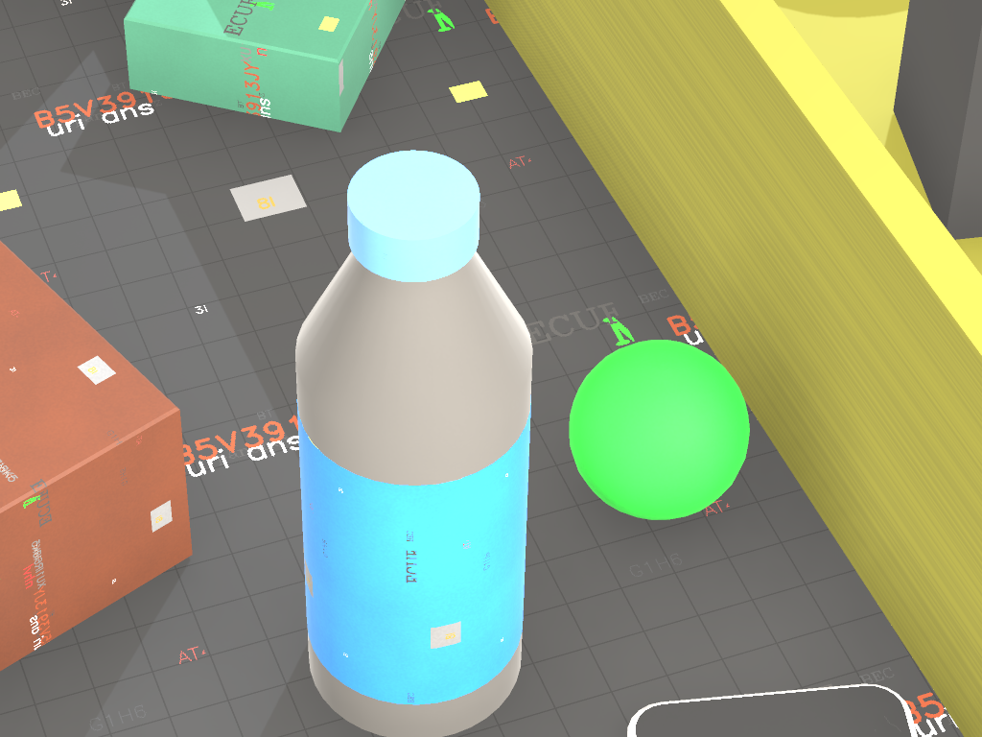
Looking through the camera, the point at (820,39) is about nine hundred sixty-nine millimetres away.
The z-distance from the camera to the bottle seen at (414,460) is six hundred ninety-seven millimetres.
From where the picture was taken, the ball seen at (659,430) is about seven hundred ninety-four millimetres away.
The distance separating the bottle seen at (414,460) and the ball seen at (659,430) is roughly one hundred fifteen millimetres.
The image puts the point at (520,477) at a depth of seven hundred twenty-seven millimetres.
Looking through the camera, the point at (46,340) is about seven hundred ninety millimetres away.
